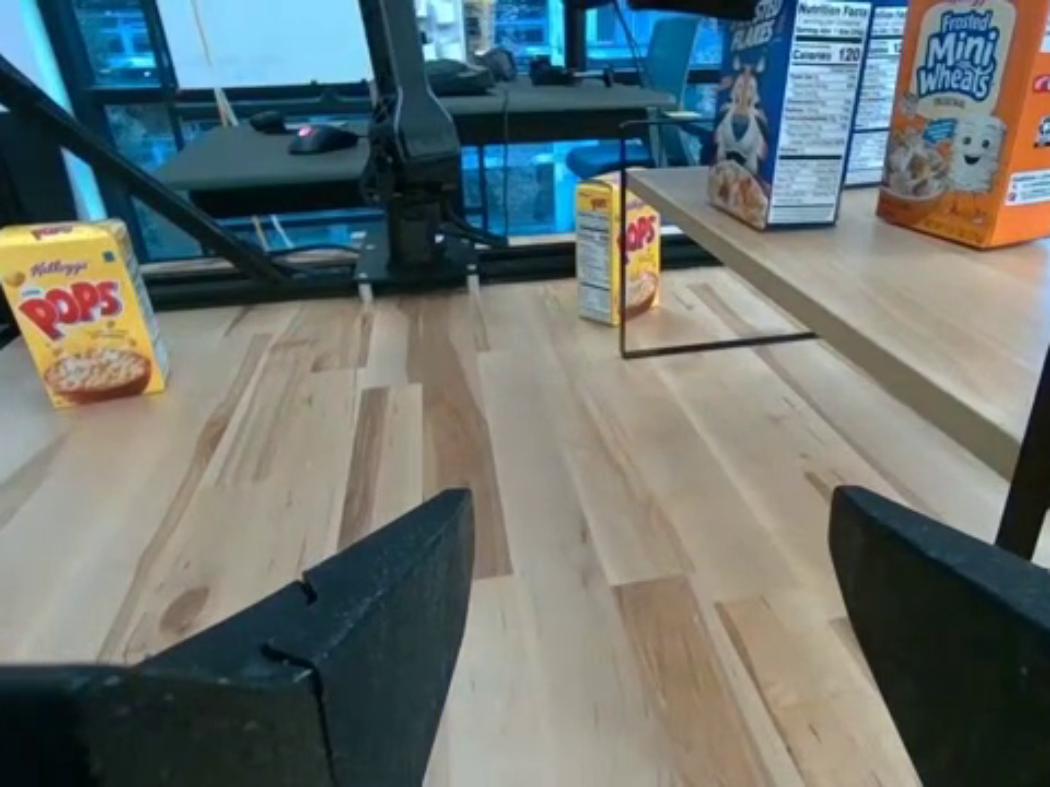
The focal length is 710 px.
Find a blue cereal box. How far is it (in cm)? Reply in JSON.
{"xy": [795, 51], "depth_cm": 30.9}
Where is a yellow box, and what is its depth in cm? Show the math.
Position in the image: (602, 230)
Edges: (617, 180), (617, 322)
Span in pixels = 322 - 180 = 142 px
Real span ≈ 12.3 cm
Distance = focal length × real span / span in pixels = 710 × 12.3 / 142 = 61.5 cm
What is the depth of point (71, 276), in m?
0.476
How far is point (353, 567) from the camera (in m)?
0.078
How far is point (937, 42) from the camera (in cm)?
31.7
